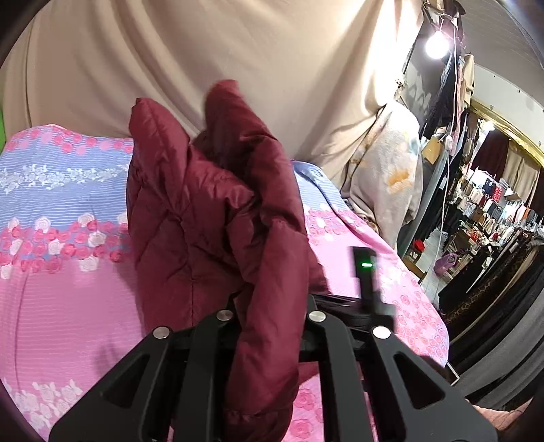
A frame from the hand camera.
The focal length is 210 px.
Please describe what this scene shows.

A black gripper is at the bottom of a tilted view of a room, with a dark red cloth bunched up in front of it. Behind the cloth is a bed with a floral cover and a large beige cloth at the far side. On the right, many clothes and other items hang or are piled up near a bright light.

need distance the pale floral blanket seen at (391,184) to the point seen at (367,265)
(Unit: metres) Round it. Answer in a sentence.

A string stretched from the pale floral blanket seen at (391,184) to the point seen at (367,265) would measure 0.61 m.

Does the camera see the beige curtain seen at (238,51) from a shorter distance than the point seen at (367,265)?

No

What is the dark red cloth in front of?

The dark red cloth is in front of a bed with a pink and blue floral cover.

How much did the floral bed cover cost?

I can't tell its price from the photo.

